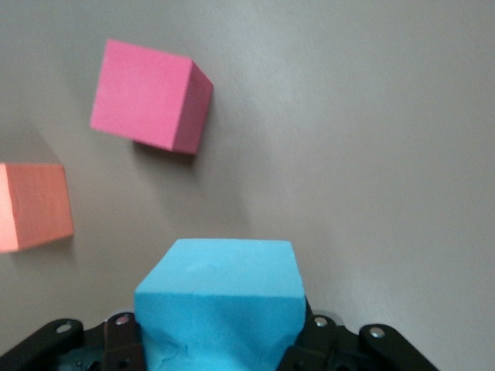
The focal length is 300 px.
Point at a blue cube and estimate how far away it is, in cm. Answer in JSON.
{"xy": [220, 305], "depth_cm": 10.5}
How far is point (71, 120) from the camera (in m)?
0.263
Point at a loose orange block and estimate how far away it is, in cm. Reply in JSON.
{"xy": [32, 204], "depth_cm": 22.8}
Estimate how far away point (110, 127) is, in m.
0.198
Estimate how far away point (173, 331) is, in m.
0.107
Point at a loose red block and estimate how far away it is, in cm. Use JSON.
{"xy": [148, 95], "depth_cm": 19.5}
